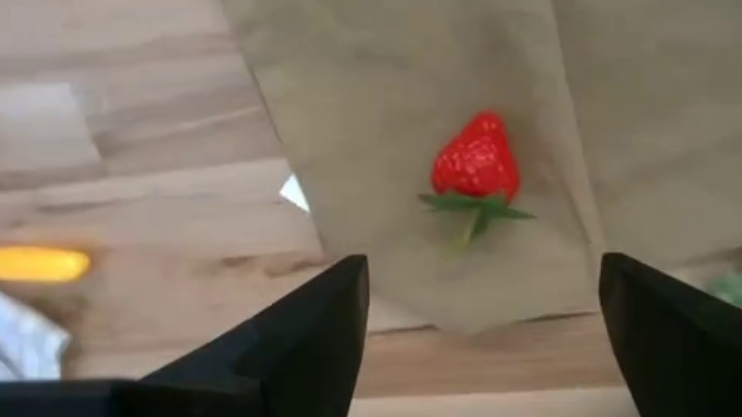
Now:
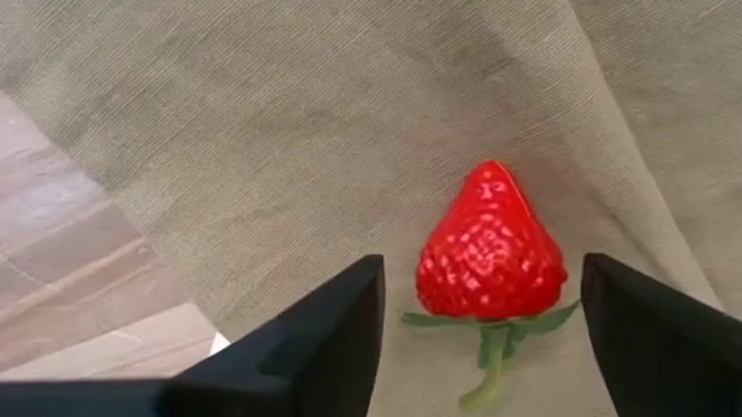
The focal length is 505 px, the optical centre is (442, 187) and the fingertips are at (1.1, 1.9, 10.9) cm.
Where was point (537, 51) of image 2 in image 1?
[532, 55]
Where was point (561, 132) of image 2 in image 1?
[535, 105]
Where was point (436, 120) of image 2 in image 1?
[467, 78]
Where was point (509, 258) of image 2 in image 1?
[492, 162]
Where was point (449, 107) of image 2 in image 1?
[475, 73]
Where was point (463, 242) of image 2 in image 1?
[468, 148]
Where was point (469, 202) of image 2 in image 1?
[475, 128]
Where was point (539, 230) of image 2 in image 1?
[508, 150]
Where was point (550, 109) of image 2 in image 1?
[532, 91]
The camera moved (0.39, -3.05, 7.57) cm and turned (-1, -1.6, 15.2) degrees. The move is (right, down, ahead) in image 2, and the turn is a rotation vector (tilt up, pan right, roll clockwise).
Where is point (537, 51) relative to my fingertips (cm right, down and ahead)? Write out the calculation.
In image 1: (532, 55)
Lens distortion: small
Corrected for the turn = (532, 55) rotated by (1, 1.6, -15.2) degrees = (508, 24)
Disparity in x = 508 − 537 = -29 px
Pixels from centre = 508 − 442 = 66 px
Depth = (focal length × move right − pixels from centre × move ahead) / disparity = (505 × 0.39 − 66 × 7.57) / (-29) = (196.95 − 499.62) / (-29) = -302.67 / (-29) = 10.4 cm
Right of the camera = (x − centre x) × depth / focal length = (537 − 442) × 10.4 / 505 = 2.0 cm
Down from the camera = (y − centre y) × depth / focal length = (51 − 187) × 10.4 / 505 = -2.8 cm
Offset = (right, down, depth) − fingertips = (2.0, -2.8, 10.4) − (1.1, 1.9, 10.9) = (0.9, -4.7, -0.5) cm
Between the fingers? no
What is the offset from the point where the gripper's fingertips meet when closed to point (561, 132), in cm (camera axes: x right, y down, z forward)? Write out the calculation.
In image 1: (535, 105)
Lens distortion: small
Corrected for the turn = (535, 105) rotated by (1, 1.6, -15.2) degrees = (524, 72)
Disparity in y = 72 − 132 = -60 px
Pixels from centre = 72 − 187 = -115 px
Depth = (focal length × move down − pixels from centre × move ahead) / disparity = (505 × (-3.05) − (-115) × 7.57) / (-60) = (-1540.25 − (-870.55)) / (-60) = -669.7 / (-60) = 11.2 cm
Right of the camera = (x − centre x) × depth / focal length = (561 − 442) × 11.2 / 505 = 2.6 cm
Down from the camera = (y − centre y) × depth / focal length = (132 − 187) × 11.2 / 505 = -1.2 cm
Offset = (right, down, depth) − fingertips = (2.6, -1.2, 11.2) − (1.1, 1.9, 10.9) = (1.5, -3.1, 0.3) cm
Between the fingers? no
